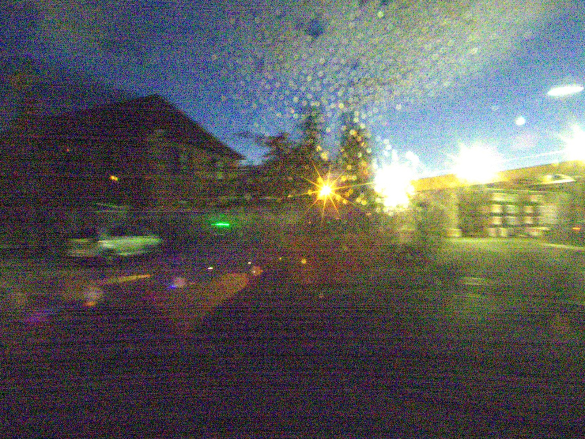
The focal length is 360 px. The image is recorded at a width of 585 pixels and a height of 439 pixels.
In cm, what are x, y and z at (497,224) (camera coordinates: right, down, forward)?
(2891, 70, 5056)

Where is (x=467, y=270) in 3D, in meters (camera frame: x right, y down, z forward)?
(5.26, 1.49, 10.76)

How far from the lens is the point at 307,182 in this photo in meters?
9.18

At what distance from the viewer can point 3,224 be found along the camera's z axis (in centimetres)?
2666

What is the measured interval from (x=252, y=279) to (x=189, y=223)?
339 inches

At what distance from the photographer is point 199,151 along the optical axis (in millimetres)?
24952

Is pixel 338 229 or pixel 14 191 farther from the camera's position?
pixel 14 191

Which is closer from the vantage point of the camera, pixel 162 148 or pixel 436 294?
pixel 436 294

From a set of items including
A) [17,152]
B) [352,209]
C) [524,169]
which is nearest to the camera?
[352,209]

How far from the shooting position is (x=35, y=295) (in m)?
8.56

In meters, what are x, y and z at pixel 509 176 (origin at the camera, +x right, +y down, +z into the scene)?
(27.51, -5.25, 45.63)

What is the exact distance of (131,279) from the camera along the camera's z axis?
10766 millimetres

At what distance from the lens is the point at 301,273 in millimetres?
9139

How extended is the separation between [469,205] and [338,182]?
53241mm

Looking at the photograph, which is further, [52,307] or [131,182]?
[131,182]

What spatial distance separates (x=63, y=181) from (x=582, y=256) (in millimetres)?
27753

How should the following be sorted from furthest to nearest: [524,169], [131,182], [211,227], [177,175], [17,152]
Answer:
1. [524,169]
2. [17,152]
3. [177,175]
4. [131,182]
5. [211,227]

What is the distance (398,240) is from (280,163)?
12.6 metres

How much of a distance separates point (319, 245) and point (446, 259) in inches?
265

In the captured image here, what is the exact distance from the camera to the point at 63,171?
23519mm

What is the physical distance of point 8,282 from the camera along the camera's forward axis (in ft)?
35.5

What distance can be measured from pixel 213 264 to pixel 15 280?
6127 mm

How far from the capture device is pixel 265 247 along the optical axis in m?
16.3
